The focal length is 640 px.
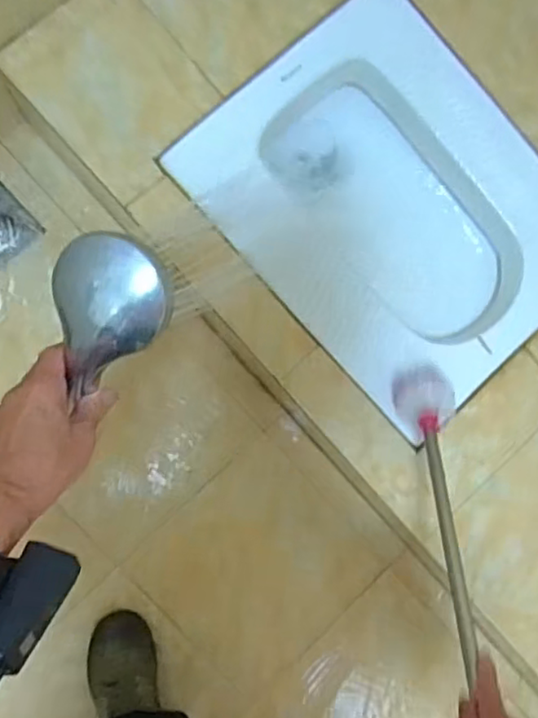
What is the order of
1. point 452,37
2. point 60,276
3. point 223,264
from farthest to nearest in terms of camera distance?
point 452,37, point 223,264, point 60,276

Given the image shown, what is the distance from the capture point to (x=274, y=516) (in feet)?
3.26

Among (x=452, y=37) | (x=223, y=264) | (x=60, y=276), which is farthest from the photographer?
(x=452, y=37)

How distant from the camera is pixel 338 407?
2.868 feet

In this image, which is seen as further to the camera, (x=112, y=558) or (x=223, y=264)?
(x=112, y=558)

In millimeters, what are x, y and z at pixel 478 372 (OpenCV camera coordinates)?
(296, 19, 895)

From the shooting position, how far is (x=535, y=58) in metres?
0.94

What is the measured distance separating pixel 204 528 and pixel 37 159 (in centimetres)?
61.5

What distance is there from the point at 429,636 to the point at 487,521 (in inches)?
10.44

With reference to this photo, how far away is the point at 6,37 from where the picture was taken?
2.793 ft

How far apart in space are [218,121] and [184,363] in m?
0.34

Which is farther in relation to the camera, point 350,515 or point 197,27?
point 350,515

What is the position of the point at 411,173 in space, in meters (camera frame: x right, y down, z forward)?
(0.224, -0.291, 1.022)

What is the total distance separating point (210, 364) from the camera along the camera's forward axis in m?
0.99

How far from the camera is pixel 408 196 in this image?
1024mm

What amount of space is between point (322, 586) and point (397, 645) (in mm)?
174

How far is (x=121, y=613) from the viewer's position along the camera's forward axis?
955 millimetres

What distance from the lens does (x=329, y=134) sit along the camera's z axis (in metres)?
1.05

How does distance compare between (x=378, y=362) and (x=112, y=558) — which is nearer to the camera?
(x=378, y=362)

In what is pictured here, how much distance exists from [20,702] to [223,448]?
1.535 ft

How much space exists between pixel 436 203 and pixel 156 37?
46.2cm

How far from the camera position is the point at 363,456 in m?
0.87

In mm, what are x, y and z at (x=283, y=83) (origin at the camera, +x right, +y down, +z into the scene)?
(21, -372, 901)
